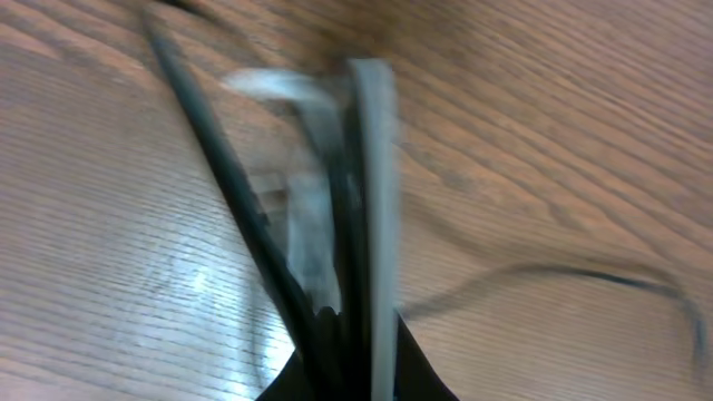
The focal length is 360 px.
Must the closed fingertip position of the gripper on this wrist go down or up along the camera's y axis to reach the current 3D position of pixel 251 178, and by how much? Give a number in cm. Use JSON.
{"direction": "up", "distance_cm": 4.7}

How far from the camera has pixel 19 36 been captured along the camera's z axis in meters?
0.18

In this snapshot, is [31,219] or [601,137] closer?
[31,219]

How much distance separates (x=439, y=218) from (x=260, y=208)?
0.11 meters

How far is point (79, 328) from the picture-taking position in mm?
208

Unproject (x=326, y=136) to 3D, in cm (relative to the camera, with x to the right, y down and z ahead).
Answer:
(-1.9, -3.8, 21.3)

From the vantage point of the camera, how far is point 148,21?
0.621ft

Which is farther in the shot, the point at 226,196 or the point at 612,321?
the point at 612,321

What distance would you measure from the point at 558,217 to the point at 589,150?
0.163 ft

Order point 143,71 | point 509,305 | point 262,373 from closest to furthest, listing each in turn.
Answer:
point 143,71 → point 262,373 → point 509,305

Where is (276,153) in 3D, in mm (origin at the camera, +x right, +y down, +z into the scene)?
(-48, -28, 210)

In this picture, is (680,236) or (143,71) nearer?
(143,71)

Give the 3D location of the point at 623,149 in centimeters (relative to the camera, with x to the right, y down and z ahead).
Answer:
(18.3, -3.6, 24.8)

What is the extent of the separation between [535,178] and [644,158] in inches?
3.36

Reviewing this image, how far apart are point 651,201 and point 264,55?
0.922 feet

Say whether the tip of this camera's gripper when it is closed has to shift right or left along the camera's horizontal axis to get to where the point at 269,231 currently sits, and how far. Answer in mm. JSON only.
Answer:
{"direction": "left", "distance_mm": 53}

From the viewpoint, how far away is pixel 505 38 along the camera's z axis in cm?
22.2

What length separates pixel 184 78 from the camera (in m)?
0.20

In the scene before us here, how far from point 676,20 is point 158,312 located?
0.38m

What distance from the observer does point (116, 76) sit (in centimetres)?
19.1

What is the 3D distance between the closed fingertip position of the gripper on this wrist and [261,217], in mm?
134

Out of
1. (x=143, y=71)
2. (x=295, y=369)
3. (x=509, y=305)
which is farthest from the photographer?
(x=509, y=305)

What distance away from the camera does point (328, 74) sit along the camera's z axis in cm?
20.8

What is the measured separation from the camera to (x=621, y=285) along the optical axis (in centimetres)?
26.5

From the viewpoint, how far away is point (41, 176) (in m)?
0.19

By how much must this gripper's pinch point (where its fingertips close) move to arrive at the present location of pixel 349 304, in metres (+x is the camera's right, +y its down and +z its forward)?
(-0.005, 0.032, 0.134)

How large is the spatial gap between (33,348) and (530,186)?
12.47 inches
